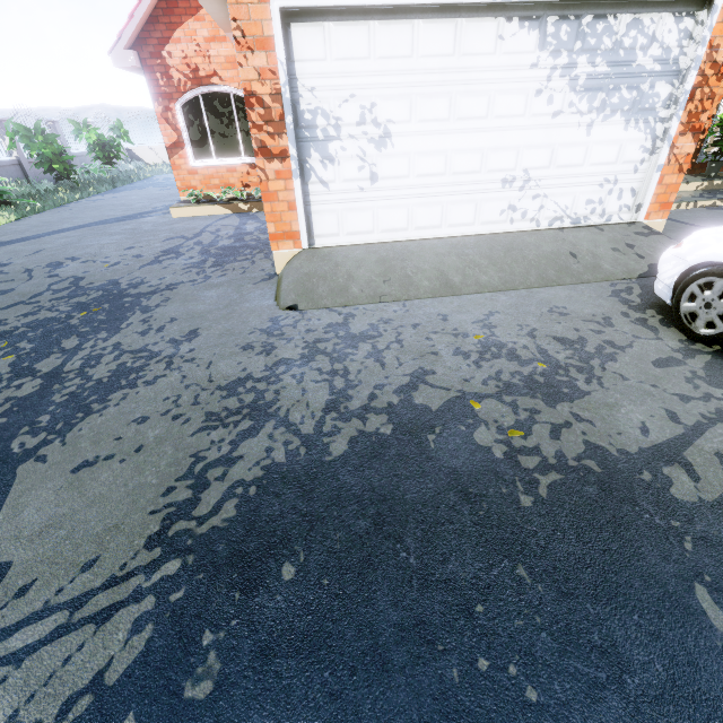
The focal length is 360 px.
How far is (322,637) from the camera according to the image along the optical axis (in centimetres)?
150

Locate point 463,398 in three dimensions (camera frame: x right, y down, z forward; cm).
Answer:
(78, 28, 275)

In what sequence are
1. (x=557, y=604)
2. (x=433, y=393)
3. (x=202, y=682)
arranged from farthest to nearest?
(x=433, y=393) > (x=557, y=604) > (x=202, y=682)

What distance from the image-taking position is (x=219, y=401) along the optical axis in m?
2.84

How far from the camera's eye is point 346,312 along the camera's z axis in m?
4.09

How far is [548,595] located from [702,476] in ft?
4.22

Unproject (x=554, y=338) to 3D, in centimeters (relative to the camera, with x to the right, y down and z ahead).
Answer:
(182, -22, 342)

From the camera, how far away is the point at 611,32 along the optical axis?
431 centimetres

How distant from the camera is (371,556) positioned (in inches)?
69.8

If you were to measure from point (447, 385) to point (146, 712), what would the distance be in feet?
7.91

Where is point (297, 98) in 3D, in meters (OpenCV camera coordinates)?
(-0.75, -3.09, 4.25)

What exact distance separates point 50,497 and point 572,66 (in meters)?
6.68

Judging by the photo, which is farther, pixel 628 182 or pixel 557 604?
pixel 628 182

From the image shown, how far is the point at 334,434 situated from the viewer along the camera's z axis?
8.15 feet

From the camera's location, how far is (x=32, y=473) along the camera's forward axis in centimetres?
231

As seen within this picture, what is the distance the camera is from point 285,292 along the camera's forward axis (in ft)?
14.7

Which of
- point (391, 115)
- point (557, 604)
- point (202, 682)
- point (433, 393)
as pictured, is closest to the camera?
point (202, 682)

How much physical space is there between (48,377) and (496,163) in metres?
5.70

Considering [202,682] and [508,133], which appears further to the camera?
[508,133]

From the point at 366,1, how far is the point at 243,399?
4.28m

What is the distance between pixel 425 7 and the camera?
156 inches

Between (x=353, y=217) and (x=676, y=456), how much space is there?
14.3 ft

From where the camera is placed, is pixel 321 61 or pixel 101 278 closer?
pixel 321 61
